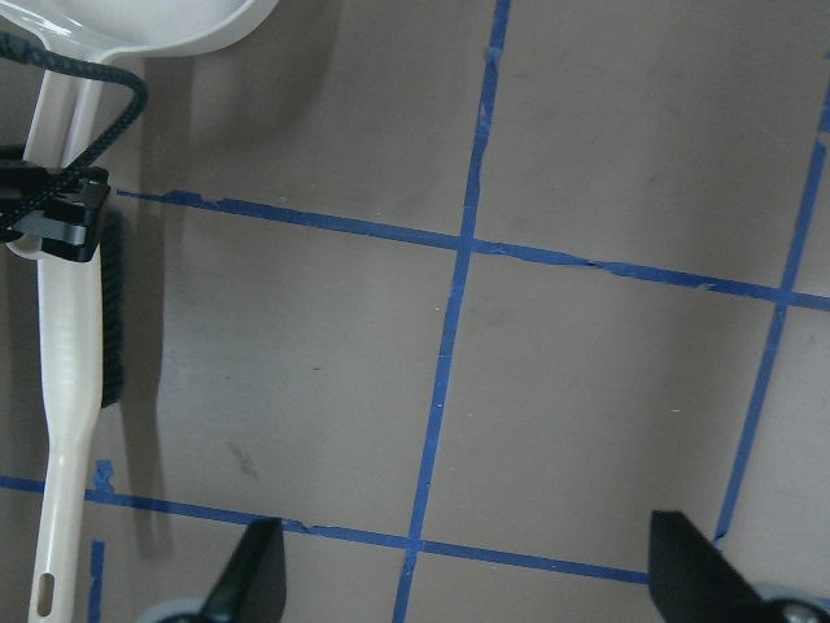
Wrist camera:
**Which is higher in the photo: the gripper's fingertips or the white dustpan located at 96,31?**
The white dustpan located at 96,31

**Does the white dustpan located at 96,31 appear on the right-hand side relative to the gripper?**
No

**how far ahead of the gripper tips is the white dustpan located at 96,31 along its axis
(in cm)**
~24.7 centimeters

